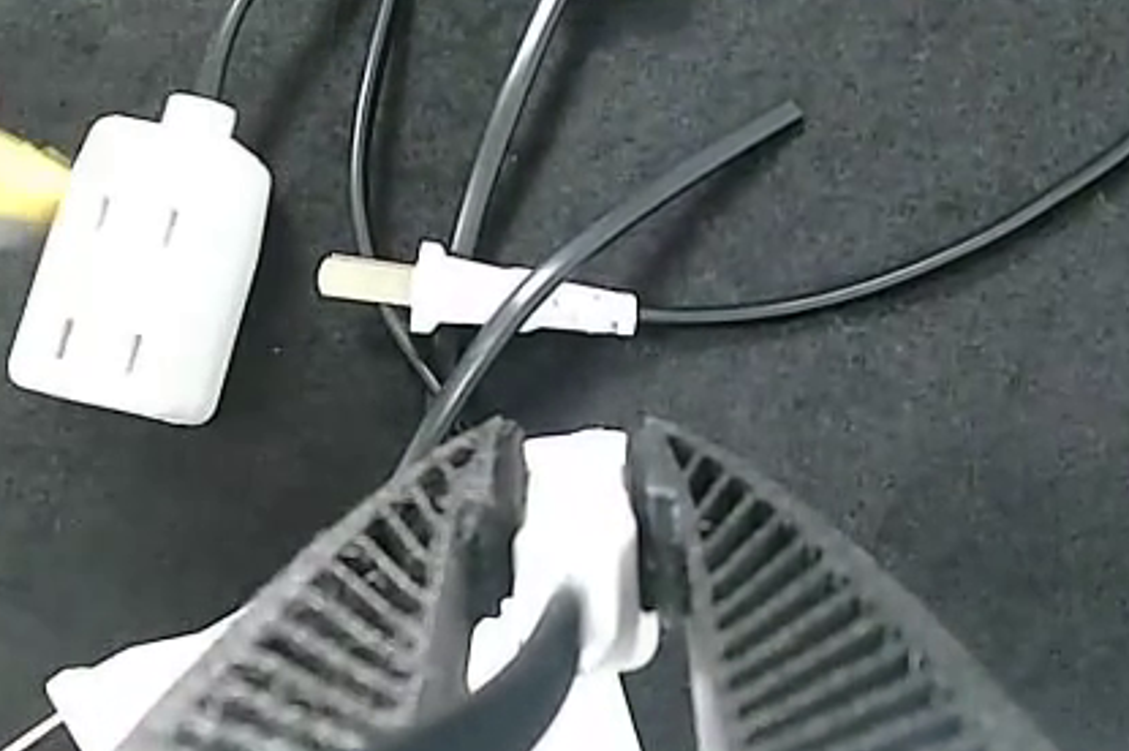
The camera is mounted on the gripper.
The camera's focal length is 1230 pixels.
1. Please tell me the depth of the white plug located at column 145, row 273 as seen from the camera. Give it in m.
0.205 metres
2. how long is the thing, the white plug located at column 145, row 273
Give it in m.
0.056 metres
